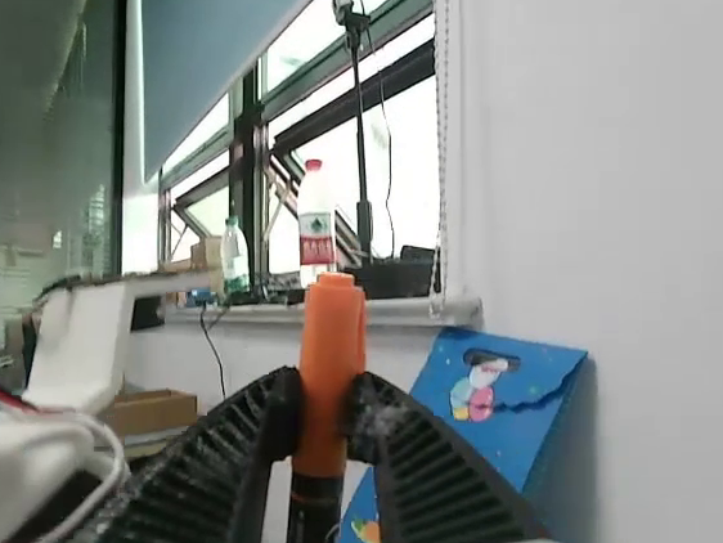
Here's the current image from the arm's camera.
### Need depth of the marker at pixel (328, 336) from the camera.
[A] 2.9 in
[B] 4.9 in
B

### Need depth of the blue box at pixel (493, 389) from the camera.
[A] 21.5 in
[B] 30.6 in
A

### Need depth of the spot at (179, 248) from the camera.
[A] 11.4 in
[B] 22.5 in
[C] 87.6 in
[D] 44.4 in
C

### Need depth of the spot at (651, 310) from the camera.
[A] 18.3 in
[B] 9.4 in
A

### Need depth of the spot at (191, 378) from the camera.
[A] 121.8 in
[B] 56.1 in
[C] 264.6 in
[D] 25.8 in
B

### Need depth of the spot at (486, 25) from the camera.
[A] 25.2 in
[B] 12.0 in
A

